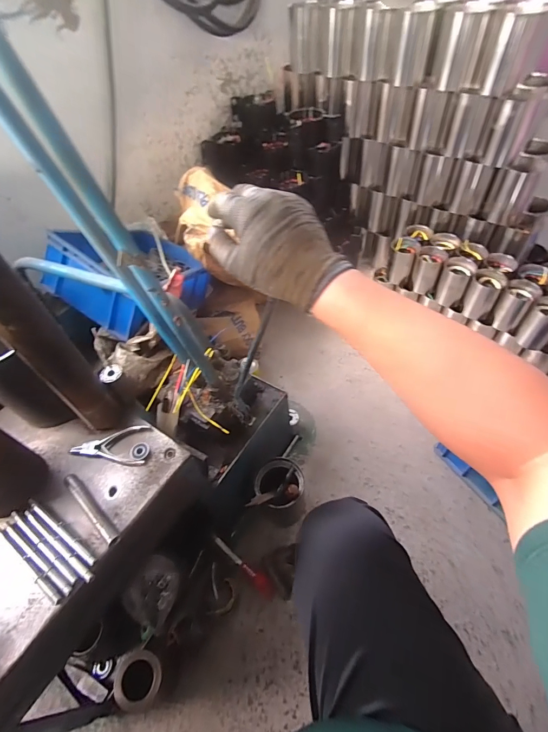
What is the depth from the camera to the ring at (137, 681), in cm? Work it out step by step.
Edges: (137, 649), (137, 713)
True span across the line of sight ≈ 12.0 cm
Apparent span = 713 - 649 = 64 px
Focal length ≈ 360 px
Distance from the camera = focal length * true span / apparent span = 360 * 12.0 / 64 = 67.5 cm
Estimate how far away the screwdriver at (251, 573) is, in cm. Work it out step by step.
Edges: (215, 535), (272, 597)
True span across the line of sight ≈ 20.2 cm
Apparent span = sqrt((272 - 215)^2 + (597 - 535)^2) = 84 px
Distance from the camera = focal length * true span / apparent span = 360 * 20.2 / 84 = 86.6 cm
